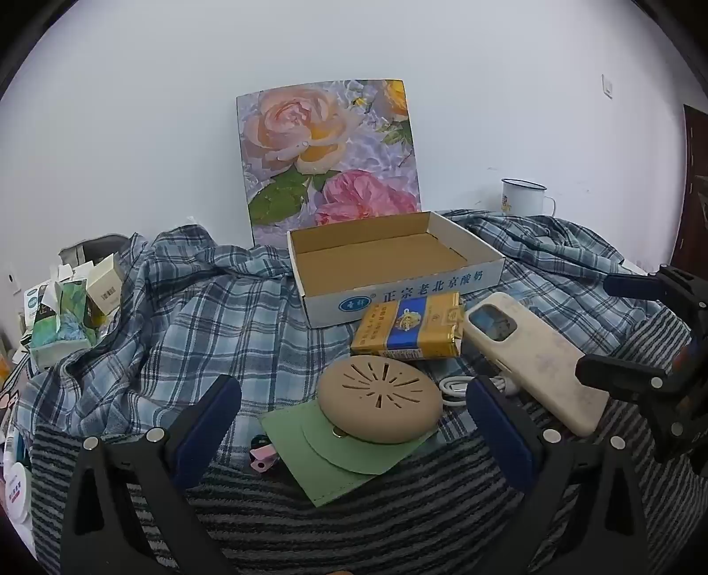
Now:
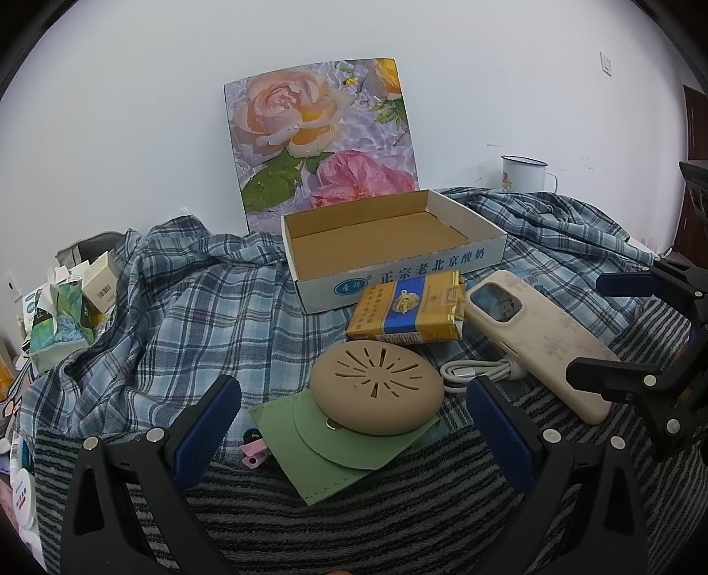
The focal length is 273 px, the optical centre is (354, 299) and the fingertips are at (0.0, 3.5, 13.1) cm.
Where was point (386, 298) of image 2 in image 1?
[389, 316]
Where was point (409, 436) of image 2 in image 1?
[410, 445]
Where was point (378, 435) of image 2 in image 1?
[381, 443]
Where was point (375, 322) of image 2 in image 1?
[379, 339]
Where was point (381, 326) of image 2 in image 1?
[384, 342]
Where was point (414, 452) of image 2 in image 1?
[414, 460]
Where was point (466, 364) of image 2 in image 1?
[463, 379]
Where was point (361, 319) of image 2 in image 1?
[365, 335]
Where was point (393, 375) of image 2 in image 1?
[396, 388]
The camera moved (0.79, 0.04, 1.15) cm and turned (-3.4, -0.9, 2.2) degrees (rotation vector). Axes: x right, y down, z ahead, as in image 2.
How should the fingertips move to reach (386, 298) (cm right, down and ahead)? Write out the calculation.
In image 1: (389, 316)
Lens distortion: small
With the camera's turn undone = (389, 316) rotated by (3.4, 0.9, -2.2) degrees = (394, 298)
Parallax in x = 394 - 386 = 8 px, too small to triangulate
Depth ≈ 21.6 cm
Right of the camera = (x - centre x) × depth / focal length = (386 - 354) × 21.6 / 273 = 2.5 cm
Down from the camera = (y - centre y) × depth / focal length = (298 - 299) × 21.6 / 273 = -0.1 cm
From the fingertips = (right, down, depth) - fingertips = (2.5, -0.1, 21.6) - (0.0, 3.5, 13.1) = (2.5, -3.6, 8.5) cm
Would the fingertips close on that exact spot? no
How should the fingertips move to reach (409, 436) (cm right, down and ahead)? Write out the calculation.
In image 1: (410, 445)
Lens distortion: too large to triangulate
Depth ≈ 13.3 cm
Right of the camera ≈ 3.0 cm
Down from the camera ≈ 7.5 cm
From the fingertips = (right, down, depth) - fingertips = (3.0, 7.5, 13.3) - (0.0, 3.5, 13.1) = (3.0, 4.0, 0.2) cm
Would the fingertips close on that exact spot? no
